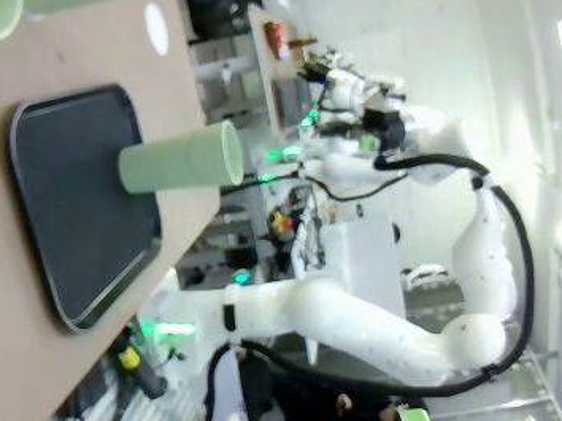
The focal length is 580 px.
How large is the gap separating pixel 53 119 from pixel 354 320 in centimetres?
67.9

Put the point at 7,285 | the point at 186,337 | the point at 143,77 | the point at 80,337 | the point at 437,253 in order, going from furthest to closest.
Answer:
the point at 437,253, the point at 186,337, the point at 143,77, the point at 80,337, the point at 7,285

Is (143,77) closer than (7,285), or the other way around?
(7,285)

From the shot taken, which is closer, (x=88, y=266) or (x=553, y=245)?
(x=88, y=266)

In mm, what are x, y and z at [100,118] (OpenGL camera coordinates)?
(-240, 126, -746)

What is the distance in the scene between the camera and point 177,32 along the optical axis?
1.157 metres

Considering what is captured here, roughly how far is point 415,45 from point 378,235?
10.019 feet

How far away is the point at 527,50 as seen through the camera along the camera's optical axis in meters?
4.160

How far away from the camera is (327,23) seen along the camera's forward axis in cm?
523.6

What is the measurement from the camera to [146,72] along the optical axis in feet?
3.101

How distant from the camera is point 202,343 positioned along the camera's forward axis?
1.155m

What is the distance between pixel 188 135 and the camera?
758 mm

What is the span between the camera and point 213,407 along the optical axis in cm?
136.7

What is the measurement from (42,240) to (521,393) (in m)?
4.522

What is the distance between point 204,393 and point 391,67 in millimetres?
4467

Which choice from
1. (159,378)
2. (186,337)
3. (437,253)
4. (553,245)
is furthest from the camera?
(437,253)

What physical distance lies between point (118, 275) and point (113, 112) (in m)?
0.237

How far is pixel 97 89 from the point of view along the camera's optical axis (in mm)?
726

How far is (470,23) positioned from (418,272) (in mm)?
2752

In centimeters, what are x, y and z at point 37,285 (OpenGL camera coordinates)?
(-24.8, -7.6, -55.2)

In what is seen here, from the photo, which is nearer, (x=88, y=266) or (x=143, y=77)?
(x=88, y=266)

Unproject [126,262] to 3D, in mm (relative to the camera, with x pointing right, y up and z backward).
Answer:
(-209, -71, -762)

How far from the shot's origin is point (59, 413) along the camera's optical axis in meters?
0.776
